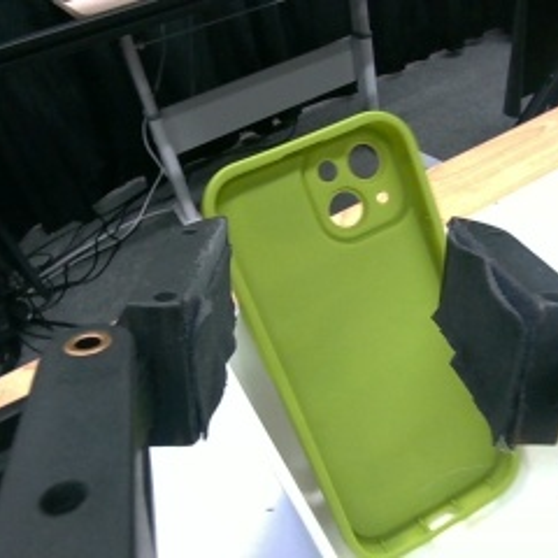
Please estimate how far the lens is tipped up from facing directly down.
52°
